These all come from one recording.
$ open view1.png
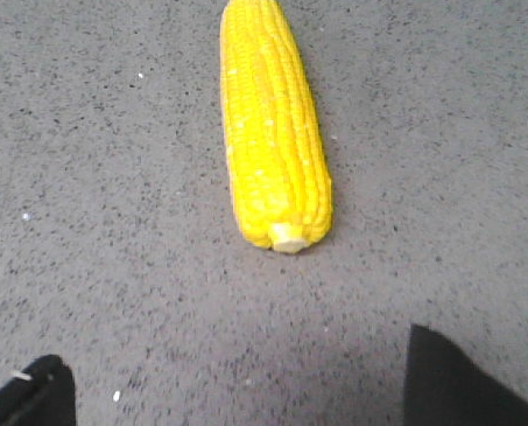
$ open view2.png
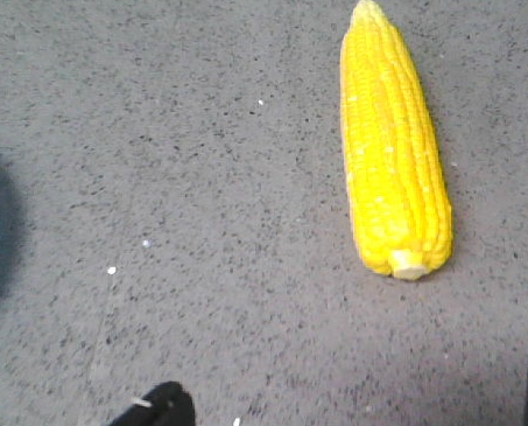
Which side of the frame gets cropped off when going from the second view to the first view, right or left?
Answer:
Left
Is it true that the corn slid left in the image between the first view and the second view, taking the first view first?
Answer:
No
